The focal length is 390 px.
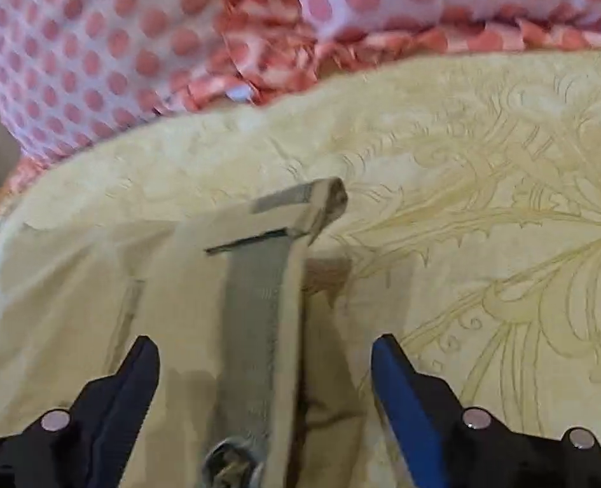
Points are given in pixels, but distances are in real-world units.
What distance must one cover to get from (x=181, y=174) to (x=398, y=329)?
19.7 centimetres

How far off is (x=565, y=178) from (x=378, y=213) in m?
0.090

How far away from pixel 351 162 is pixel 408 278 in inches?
3.19

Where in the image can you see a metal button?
(229, 468)

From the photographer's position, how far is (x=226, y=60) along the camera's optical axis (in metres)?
0.313

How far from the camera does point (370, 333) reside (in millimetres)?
139

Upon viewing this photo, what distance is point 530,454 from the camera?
6.7cm

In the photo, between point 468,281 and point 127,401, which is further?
point 468,281

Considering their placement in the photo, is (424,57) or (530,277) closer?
(530,277)

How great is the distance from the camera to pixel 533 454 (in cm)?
6.6

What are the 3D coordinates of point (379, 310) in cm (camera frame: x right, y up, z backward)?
(3.0, -2.5, -14.2)

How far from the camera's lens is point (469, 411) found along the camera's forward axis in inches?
3.02

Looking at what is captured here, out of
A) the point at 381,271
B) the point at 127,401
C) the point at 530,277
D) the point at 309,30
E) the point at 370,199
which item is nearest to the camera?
the point at 127,401

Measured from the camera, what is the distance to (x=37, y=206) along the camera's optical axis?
38.4cm

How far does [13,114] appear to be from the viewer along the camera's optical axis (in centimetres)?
40.1

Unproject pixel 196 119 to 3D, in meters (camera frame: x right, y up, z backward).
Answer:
(-0.087, 0.107, -0.314)

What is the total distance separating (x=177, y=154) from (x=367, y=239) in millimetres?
191

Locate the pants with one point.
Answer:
(63, 314)

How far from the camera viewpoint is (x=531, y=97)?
0.182 meters
